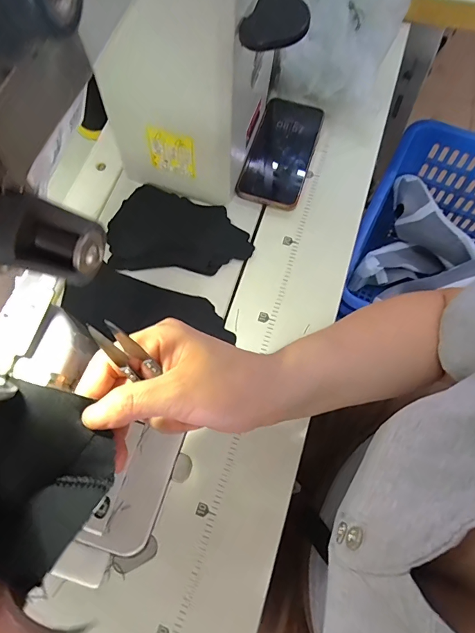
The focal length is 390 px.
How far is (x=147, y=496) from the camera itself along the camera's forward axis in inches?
14.34

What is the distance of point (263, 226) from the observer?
1.512 feet

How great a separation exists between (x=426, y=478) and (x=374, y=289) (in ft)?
2.425

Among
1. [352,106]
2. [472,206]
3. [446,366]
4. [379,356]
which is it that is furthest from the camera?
[472,206]

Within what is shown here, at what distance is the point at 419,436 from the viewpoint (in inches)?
9.18

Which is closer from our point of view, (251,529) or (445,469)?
(445,469)

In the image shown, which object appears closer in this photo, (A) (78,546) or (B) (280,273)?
(A) (78,546)

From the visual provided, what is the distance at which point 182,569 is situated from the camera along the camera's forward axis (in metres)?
0.348

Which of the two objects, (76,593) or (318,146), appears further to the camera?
(318,146)

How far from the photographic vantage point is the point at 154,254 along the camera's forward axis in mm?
434

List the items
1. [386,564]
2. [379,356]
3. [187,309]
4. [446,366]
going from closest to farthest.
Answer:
[386,564]
[379,356]
[446,366]
[187,309]

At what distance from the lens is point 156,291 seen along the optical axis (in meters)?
0.428

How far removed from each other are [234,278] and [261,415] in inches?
8.68

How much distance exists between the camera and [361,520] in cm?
22.9

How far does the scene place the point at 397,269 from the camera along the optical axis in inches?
34.80

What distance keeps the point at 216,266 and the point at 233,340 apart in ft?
0.284

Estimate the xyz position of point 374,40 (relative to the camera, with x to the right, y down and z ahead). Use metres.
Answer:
(0.171, -0.344, 0.483)

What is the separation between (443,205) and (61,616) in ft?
3.144

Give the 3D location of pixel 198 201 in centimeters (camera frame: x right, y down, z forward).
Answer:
(-4.7, -13.8, 46.5)

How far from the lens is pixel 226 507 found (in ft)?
1.181

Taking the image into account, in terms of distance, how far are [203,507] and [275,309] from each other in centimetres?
21.1

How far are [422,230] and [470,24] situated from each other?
1.236 ft

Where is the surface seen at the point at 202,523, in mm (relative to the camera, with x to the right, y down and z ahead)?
(-32, 192, 357)
